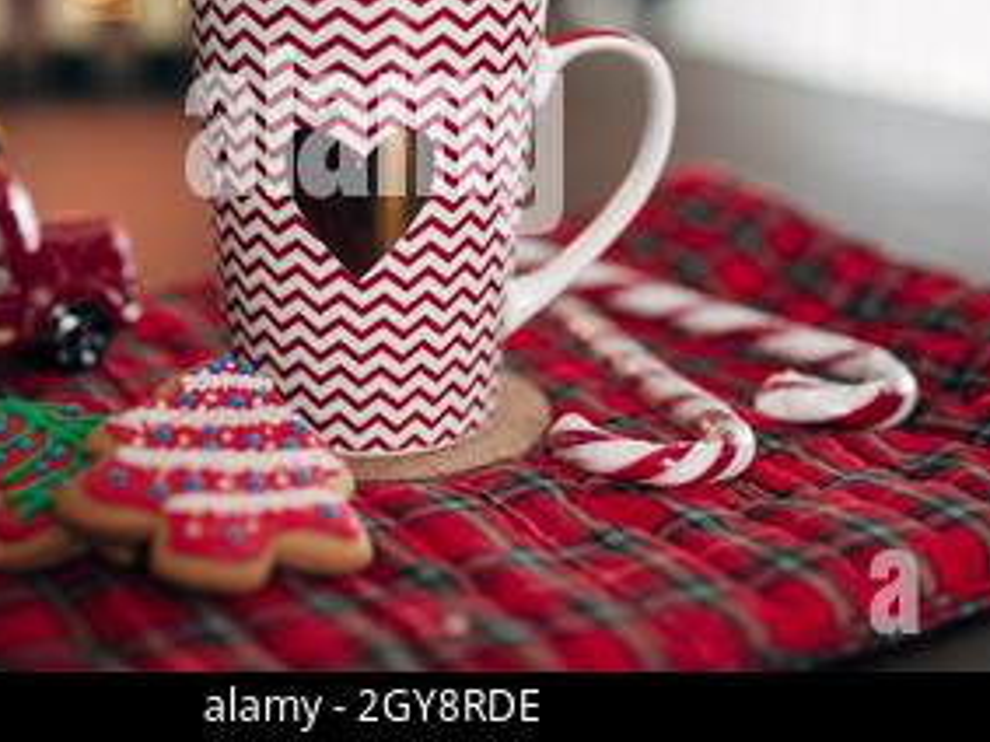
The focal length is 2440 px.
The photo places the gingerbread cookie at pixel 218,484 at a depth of 517 mm.
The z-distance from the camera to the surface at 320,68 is 565 mm.
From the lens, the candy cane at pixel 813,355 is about 649 mm away.
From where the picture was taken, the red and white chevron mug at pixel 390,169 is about 570 mm away.
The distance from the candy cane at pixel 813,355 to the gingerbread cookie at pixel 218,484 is 200 mm.
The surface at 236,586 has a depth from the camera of 502 mm.
